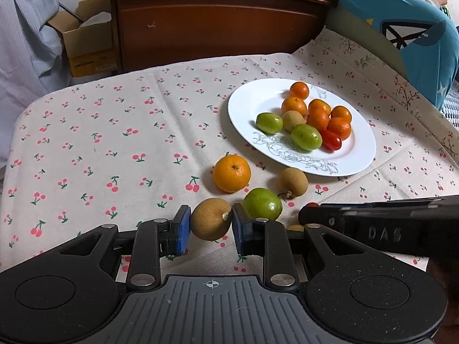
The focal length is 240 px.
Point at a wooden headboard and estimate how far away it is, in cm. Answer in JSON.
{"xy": [179, 17], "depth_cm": 38.9}
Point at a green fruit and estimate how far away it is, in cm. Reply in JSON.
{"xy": [261, 202], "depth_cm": 18.1}
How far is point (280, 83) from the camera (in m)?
0.36
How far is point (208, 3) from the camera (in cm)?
38.1
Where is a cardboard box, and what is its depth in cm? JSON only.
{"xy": [88, 46], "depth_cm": 47.5}
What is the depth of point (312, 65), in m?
0.45
